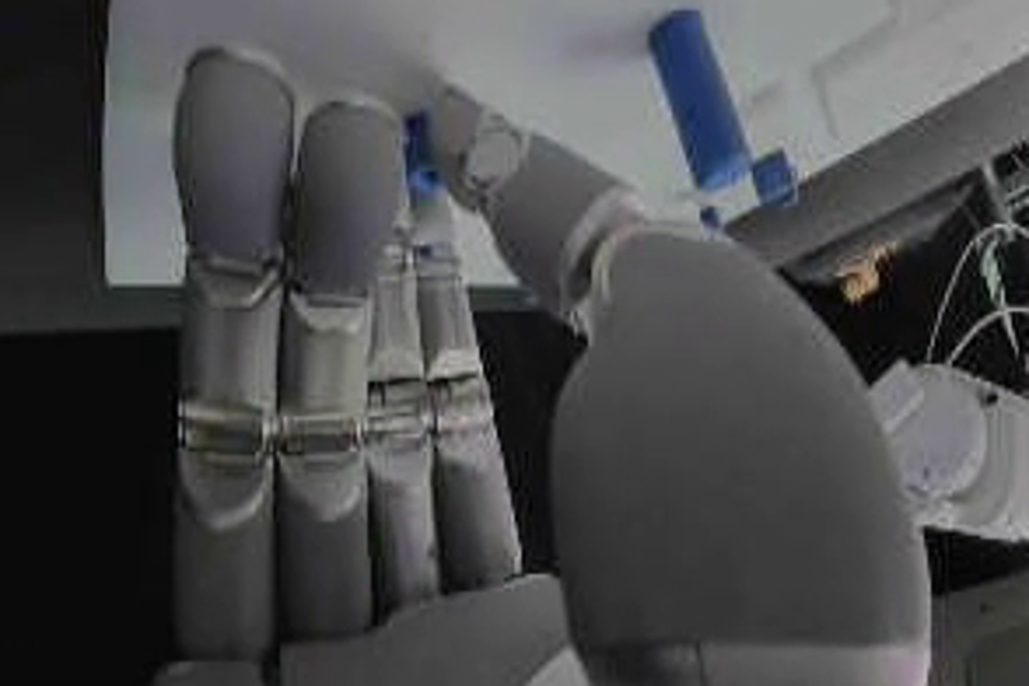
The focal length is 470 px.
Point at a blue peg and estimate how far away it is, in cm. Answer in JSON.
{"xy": [705, 99], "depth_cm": 11.3}
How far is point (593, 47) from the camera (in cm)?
13.8
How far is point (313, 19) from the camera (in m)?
0.098
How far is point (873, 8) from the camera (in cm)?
13.8
